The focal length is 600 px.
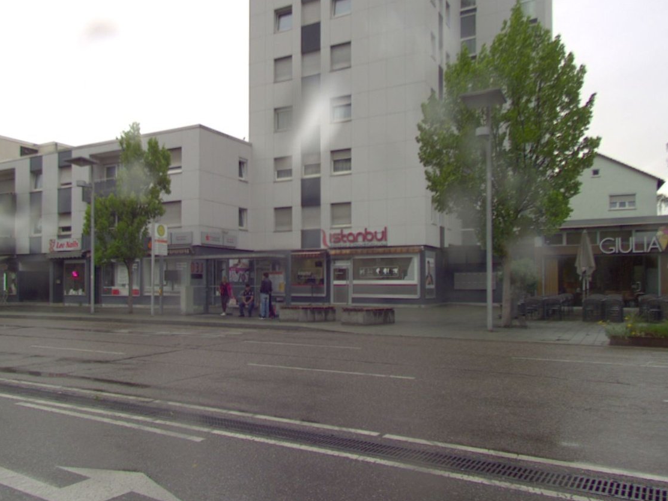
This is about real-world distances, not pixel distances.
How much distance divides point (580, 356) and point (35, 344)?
38.0 feet

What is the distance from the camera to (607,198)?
58.2m

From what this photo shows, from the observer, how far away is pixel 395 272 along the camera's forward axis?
35840 millimetres

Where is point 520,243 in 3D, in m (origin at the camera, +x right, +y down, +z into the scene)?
(5.54, -0.17, 19.36)

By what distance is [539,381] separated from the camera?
8859 mm

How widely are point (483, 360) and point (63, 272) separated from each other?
30.6 metres

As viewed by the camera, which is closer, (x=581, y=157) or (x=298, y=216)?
(x=581, y=157)

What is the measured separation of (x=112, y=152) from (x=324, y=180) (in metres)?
12.1

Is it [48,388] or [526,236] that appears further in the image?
[48,388]

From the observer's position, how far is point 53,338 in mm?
15032

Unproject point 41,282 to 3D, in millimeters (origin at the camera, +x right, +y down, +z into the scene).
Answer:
(-19248, 2008, 37026)

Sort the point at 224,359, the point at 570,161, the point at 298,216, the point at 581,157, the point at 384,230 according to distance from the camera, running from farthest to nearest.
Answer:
the point at 298,216
the point at 384,230
the point at 570,161
the point at 581,157
the point at 224,359

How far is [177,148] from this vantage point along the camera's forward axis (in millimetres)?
30450

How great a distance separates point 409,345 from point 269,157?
22436mm

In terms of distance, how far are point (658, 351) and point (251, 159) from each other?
2548 cm

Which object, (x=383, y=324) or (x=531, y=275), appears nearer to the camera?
(x=383, y=324)

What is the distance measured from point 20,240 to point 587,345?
33319 mm

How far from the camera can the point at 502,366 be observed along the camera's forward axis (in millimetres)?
10183

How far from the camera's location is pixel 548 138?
2063cm

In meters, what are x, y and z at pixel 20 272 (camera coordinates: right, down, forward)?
(-19.91, 1.32, 35.58)

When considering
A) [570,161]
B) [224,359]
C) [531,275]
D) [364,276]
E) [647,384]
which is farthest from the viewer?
[364,276]

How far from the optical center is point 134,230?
25284 mm

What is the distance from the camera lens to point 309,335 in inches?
629
